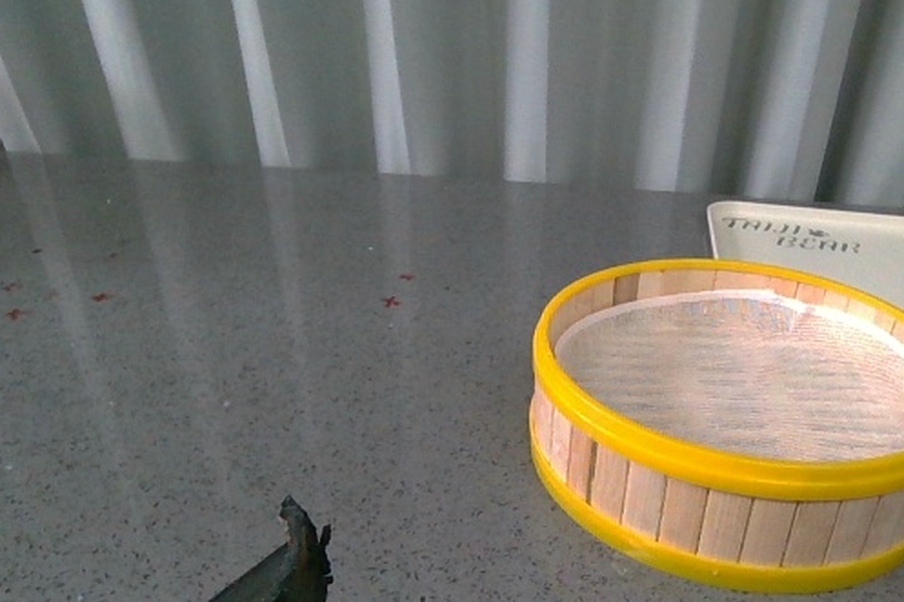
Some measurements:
remaining stroke from the fingertips to the steamer basket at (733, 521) (inches): 6.0
left/right shift for the steamer basket (inches): right 2.5
